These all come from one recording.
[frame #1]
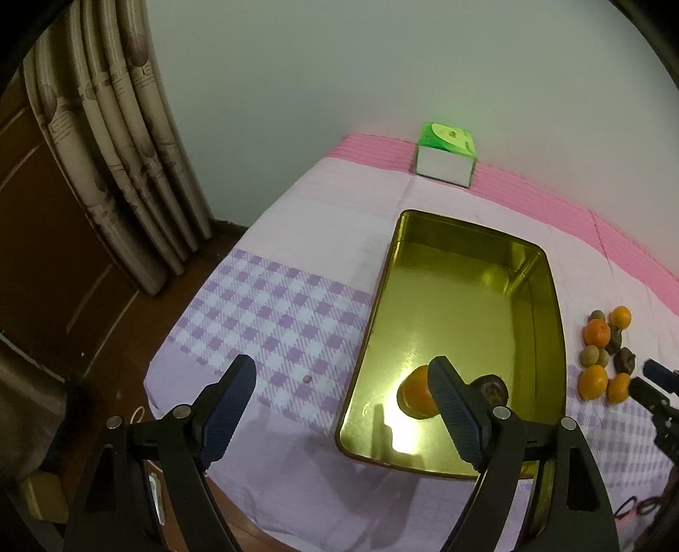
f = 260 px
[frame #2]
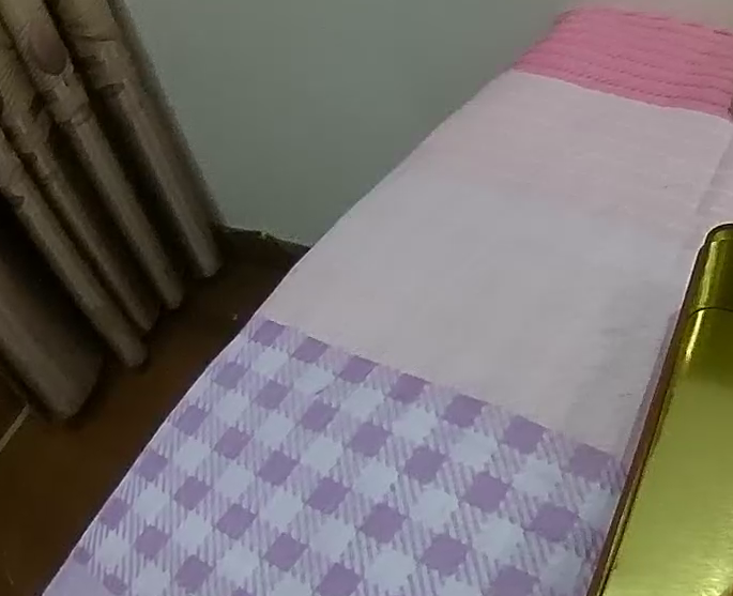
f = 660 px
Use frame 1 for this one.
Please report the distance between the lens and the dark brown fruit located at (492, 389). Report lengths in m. 0.172
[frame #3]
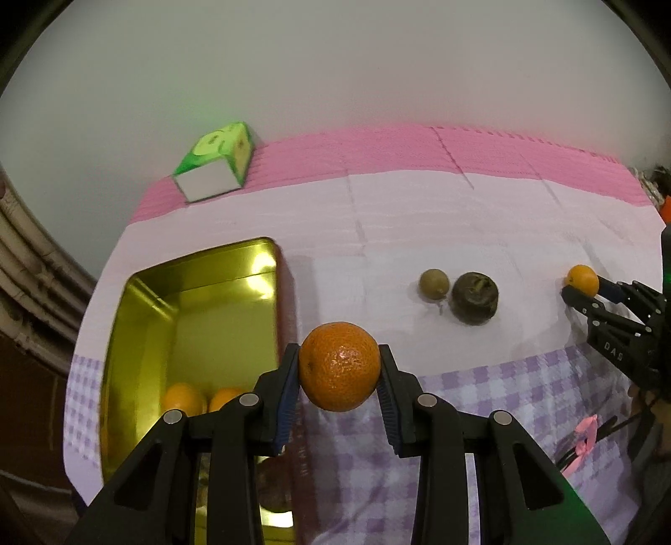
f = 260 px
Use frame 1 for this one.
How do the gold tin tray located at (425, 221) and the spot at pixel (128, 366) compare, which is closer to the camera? gold tin tray located at (425, 221)
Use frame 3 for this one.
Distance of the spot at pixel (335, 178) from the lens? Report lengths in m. 0.311
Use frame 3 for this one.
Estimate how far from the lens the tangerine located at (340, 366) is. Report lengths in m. 0.097
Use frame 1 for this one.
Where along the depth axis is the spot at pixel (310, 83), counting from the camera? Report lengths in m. 0.434
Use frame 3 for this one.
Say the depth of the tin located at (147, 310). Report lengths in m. 0.225
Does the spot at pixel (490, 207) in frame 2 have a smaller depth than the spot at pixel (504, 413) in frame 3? No.
